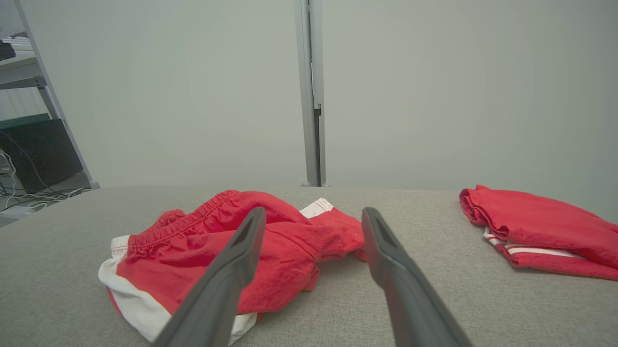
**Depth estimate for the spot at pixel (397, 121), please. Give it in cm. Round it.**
70 cm

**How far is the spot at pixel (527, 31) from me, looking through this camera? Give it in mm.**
540 mm

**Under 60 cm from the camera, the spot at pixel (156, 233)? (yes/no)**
yes

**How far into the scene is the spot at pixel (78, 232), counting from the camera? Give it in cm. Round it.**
37 cm

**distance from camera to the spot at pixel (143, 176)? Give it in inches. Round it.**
38 in

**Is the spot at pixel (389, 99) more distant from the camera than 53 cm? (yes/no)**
yes

